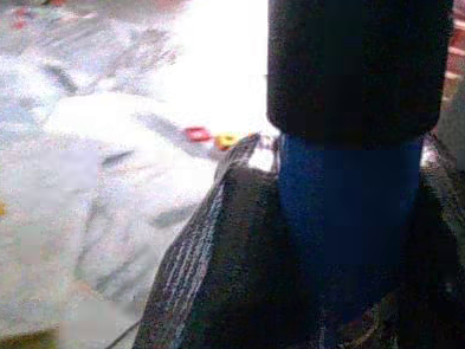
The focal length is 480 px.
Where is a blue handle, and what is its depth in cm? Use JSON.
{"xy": [348, 214], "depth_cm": 6.2}
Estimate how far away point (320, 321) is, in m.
0.069
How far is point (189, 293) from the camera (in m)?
0.057
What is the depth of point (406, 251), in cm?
6.8
